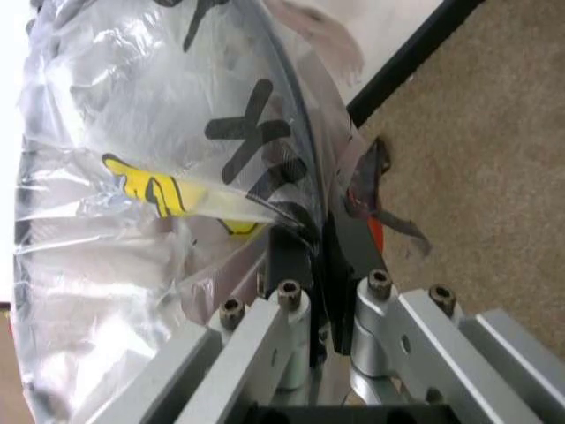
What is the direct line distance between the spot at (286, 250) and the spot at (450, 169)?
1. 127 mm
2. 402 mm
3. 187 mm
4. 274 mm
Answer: 2
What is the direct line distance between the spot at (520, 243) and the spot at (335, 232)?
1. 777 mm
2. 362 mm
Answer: 2
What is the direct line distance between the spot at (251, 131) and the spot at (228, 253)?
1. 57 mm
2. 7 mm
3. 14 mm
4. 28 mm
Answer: 1
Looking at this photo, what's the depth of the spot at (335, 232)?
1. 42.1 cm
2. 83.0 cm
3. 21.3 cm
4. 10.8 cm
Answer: 4
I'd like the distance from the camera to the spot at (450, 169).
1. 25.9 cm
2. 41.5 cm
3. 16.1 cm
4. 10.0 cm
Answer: 2
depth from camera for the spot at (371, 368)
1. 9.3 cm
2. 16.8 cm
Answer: 1
